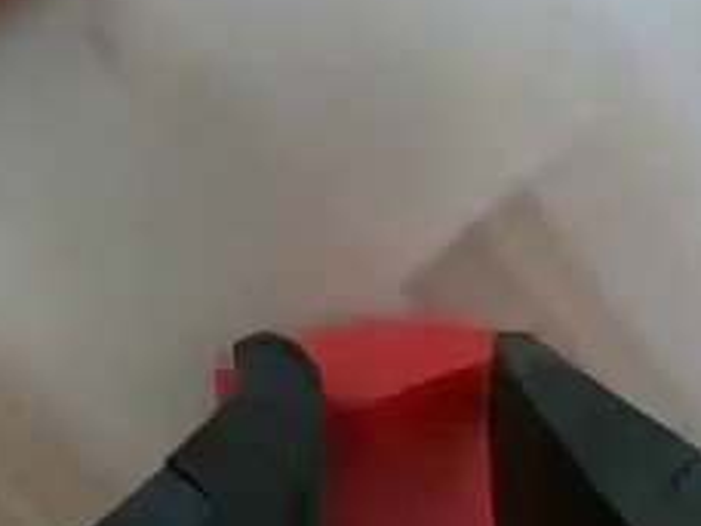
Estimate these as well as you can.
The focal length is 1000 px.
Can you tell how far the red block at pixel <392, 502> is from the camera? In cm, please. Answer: 11 cm.
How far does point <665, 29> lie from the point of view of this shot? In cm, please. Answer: 13 cm.
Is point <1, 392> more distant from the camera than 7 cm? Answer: Yes.
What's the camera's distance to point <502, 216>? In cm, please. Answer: 14 cm.
